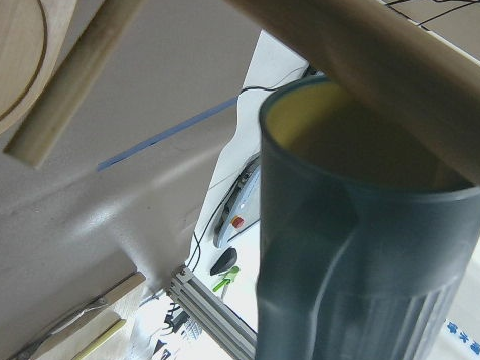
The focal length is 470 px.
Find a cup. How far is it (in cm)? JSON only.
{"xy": [370, 225], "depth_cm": 13.2}
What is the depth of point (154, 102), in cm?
41.7
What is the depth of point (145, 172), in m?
0.486
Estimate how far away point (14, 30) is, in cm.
25.1
